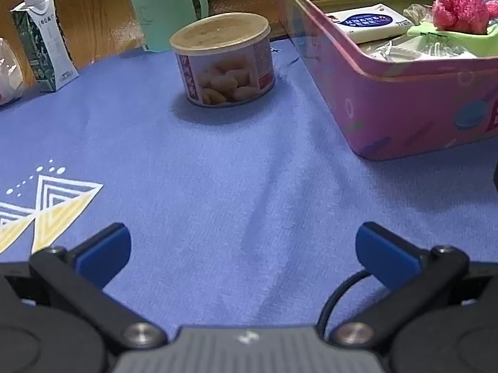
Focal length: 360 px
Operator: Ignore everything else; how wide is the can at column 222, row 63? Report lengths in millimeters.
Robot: I'd say 74 mm.
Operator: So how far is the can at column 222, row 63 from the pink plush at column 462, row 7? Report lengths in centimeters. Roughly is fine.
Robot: Just about 21 cm.
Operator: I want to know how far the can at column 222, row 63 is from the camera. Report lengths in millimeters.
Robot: Maybe 270 mm.
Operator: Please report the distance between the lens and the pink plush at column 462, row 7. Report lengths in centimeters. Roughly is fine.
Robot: 25 cm or so.
